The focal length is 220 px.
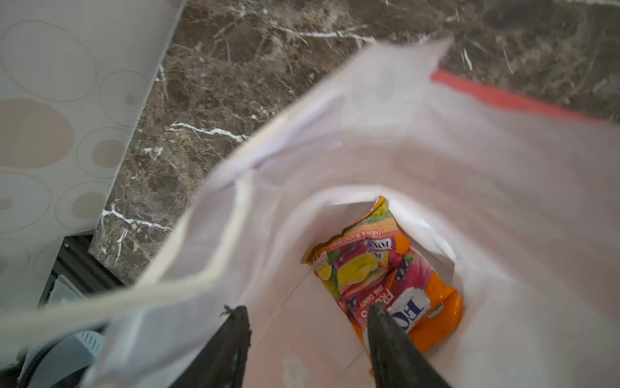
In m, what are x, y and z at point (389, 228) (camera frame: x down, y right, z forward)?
(0.039, 0.090, 0.245)

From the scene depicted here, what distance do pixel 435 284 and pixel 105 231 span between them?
0.551 m

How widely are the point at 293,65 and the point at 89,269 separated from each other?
514 millimetres

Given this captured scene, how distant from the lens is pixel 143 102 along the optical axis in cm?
46.1

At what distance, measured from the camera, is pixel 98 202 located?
0.462 metres

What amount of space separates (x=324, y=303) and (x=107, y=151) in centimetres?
50.5

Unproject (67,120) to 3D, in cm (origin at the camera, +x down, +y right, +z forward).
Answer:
(-11.4, -41.8, 37.3)

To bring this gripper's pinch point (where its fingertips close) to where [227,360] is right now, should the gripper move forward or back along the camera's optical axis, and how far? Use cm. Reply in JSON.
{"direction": "back", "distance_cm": 2.4}

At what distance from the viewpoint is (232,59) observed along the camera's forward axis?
362mm

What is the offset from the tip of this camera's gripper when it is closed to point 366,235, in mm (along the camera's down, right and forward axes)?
(-4, 66, 152)

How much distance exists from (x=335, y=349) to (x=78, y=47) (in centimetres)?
58.0

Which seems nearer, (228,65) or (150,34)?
(228,65)

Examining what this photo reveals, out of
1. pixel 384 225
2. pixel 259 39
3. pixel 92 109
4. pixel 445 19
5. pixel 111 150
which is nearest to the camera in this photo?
pixel 384 225

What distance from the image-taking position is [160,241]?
1.230ft

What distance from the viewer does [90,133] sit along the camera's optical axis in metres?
0.406

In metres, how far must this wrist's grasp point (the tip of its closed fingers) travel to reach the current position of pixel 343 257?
0.166

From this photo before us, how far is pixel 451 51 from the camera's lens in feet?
0.894

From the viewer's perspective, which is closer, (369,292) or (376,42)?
(369,292)

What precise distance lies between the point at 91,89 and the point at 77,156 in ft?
0.395

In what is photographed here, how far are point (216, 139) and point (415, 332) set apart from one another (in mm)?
365

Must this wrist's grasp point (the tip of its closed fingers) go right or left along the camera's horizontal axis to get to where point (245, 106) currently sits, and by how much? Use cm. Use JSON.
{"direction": "left", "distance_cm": 10.2}

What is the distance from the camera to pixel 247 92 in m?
0.349

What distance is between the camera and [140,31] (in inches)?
16.17

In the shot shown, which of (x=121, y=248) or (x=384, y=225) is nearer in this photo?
(x=384, y=225)

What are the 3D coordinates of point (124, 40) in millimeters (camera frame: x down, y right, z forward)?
(-258, -339, 397)

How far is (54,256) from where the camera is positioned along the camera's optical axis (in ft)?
1.428

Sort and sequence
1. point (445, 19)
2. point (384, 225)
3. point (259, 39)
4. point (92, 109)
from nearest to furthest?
point (384, 225) → point (445, 19) → point (259, 39) → point (92, 109)
